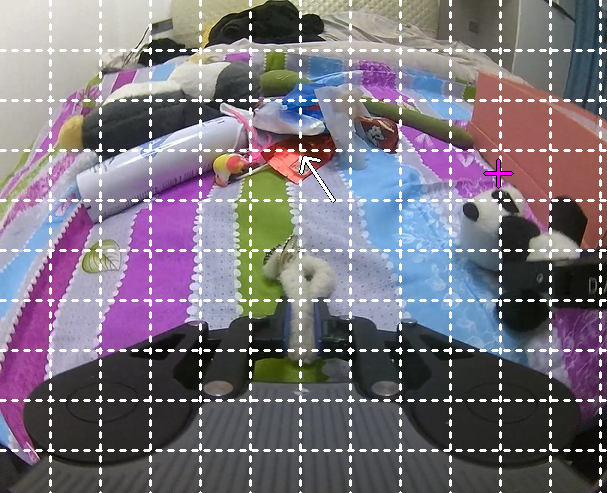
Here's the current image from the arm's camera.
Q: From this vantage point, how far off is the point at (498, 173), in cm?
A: 29.9
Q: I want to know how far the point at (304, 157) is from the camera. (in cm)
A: 30.8
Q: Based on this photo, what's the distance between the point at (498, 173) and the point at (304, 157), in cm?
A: 25.3
